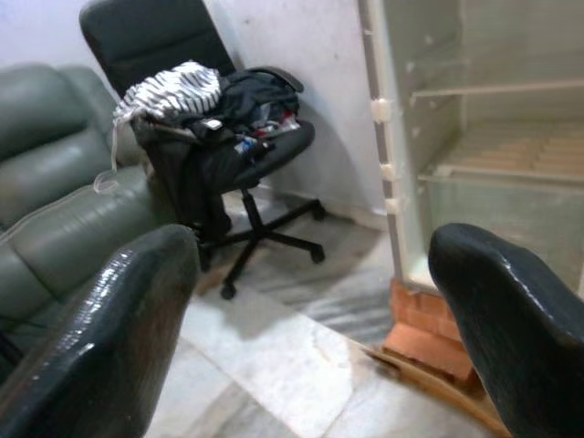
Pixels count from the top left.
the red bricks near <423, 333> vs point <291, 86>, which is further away point <291, 86>
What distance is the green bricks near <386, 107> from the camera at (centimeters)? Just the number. can't see any green bricks
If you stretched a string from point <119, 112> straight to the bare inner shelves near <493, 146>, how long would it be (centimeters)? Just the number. 108.1
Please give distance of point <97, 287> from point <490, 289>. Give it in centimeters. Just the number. 7.4
